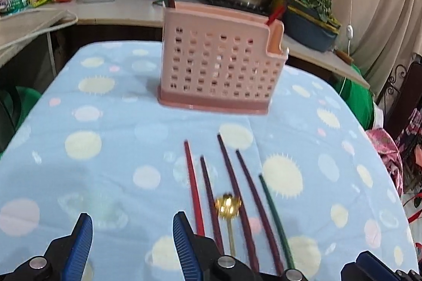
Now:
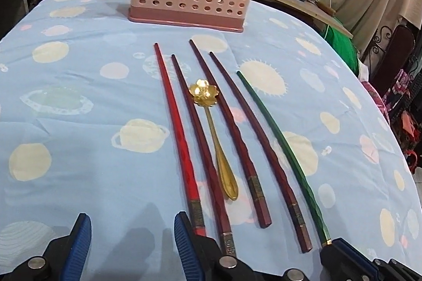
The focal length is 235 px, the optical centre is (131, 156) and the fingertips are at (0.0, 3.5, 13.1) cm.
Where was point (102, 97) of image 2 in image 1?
[135, 210]
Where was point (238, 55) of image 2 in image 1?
[262, 150]
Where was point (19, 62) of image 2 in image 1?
[52, 152]
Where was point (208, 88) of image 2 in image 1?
[232, 204]
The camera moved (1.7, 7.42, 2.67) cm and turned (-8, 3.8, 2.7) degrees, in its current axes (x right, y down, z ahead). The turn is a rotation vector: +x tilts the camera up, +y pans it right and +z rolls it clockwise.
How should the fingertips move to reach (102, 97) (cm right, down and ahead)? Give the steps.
In image 1: (135, 210)
Lens distortion: small
Corrected for the turn = (135, 210) rotated by (8, -3.8, -2.7) degrees = (121, 176)
Shift in y = 176 - 97 = 79 px
Pixels from centre = 176 - 156 = 20 px
Depth = (focal length · move down - pixels from centre · move ahead) / shift = (235 · 7.42 - 20 · 2.67) / 79 = (1743.7 - 53.4) / 79 = 1690.3 / 79 = 21.4 cm
Right of the camera ≈ -2.8 cm
Down from the camera ≈ -5.6 cm
From the fingertips = (right, down, depth) - fingertips = (-2.8, -5.6, 21.4) - (0.0, 3.5, 13.1) = (-2.8, -9.1, 8.3) cm
Between the fingers? no
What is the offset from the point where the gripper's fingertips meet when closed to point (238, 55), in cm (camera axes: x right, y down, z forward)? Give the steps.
In image 1: (262, 150)
Lens distortion: too large to triangulate
Estimated depth ≈ 26.0 cm
Right of the camera ≈ 13.7 cm
Down from the camera ≈ -13.1 cm
From the fingertips = (right, down, depth) - fingertips = (13.7, -13.1, 26.0) - (0.0, 3.5, 13.1) = (13.7, -16.6, 12.9) cm
Between the fingers? no
